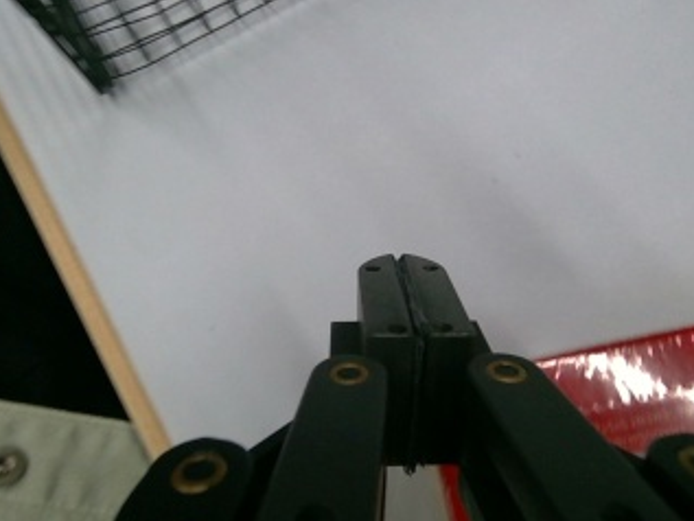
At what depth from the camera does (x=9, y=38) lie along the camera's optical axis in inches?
7.90

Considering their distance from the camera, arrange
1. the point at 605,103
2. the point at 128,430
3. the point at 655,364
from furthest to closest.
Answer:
the point at 128,430 > the point at 605,103 > the point at 655,364

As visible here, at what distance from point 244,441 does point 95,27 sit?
17.7 centimetres

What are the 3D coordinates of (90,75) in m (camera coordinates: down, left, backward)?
(-0.068, 0.093, -0.174)

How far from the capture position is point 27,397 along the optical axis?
0.753 ft

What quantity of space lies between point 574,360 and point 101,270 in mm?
168

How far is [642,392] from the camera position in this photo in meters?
0.153

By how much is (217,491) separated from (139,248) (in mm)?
140

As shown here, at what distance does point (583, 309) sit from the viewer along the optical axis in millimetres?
160

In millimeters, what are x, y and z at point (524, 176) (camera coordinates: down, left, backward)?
(-31, -65, -173)

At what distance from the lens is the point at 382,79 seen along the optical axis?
186 millimetres

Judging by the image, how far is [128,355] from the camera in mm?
170

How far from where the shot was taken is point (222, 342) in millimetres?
165

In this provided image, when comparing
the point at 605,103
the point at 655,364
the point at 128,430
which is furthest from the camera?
the point at 128,430

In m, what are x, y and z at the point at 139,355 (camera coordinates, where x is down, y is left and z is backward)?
(0.033, 0.072, -0.166)

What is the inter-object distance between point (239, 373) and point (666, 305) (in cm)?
14.7

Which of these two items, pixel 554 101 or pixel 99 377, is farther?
pixel 99 377

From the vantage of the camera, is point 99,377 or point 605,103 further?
point 99,377

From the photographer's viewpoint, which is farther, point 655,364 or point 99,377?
point 99,377

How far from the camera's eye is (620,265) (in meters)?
0.163

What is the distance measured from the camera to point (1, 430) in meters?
0.214

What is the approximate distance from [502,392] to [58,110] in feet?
0.661

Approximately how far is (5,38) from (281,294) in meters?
0.163
